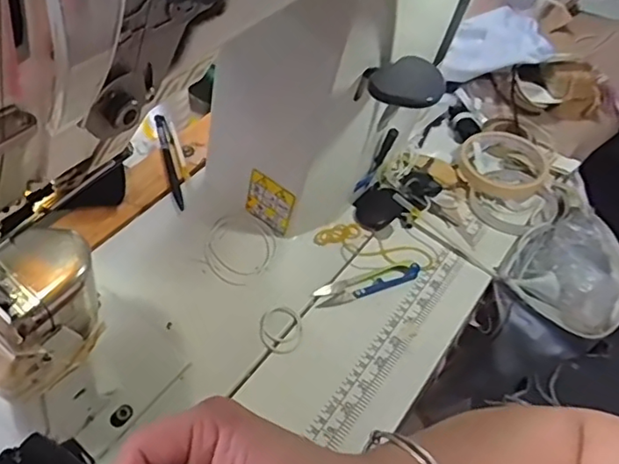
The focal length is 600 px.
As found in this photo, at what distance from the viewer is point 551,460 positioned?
0.357 m

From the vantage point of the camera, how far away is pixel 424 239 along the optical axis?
1.962 feet

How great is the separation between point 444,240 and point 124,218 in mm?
310

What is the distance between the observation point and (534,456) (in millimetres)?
355

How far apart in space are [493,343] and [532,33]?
1.267ft

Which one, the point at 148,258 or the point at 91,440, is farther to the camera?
the point at 148,258

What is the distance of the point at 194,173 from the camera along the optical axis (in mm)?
588

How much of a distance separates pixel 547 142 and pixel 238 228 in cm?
37.8

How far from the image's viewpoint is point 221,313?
509 millimetres

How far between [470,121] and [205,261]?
13.83 inches

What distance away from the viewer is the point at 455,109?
0.719m

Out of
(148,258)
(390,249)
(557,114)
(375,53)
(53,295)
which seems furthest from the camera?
(557,114)

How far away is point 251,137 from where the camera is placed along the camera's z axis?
55.1cm

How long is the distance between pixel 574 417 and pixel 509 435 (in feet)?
0.171

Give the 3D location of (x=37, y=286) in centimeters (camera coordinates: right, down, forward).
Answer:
(-14.2, 2.8, 30.1)

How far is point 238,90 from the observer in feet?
1.672

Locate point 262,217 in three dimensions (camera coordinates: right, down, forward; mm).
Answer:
(-47, -15, 574)

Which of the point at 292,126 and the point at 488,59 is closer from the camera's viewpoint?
the point at 292,126

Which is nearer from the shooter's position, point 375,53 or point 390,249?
point 375,53

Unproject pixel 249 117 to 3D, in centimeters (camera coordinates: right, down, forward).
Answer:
(-5.5, -10.4, 53.0)

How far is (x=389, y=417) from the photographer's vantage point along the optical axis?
1.558 ft

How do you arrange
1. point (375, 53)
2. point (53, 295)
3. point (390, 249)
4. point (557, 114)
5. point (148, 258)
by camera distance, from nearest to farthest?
point (53, 295) → point (375, 53) → point (148, 258) → point (390, 249) → point (557, 114)

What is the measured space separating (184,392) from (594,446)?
10.80 inches
